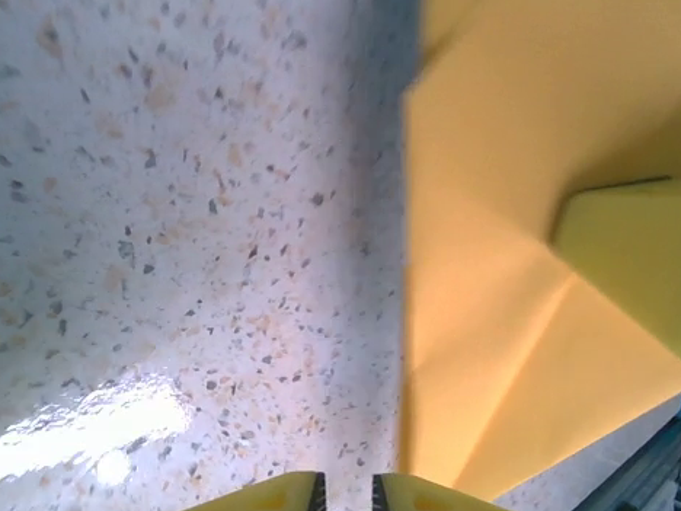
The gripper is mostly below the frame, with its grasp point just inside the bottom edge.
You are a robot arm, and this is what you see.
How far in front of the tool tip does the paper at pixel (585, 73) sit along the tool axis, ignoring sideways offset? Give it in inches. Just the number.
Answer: 2.3
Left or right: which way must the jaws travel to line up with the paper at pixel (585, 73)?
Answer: right
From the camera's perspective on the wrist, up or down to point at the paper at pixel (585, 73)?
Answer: up
